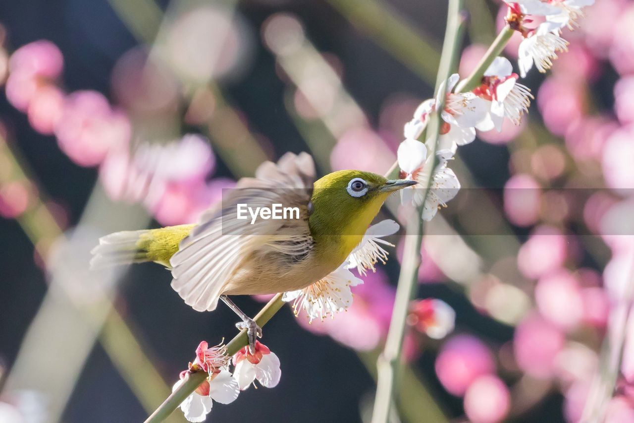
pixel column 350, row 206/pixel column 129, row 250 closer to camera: pixel column 350, row 206
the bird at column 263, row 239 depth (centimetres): 25.2
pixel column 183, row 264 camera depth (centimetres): 24.3
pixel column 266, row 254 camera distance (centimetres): 26.6
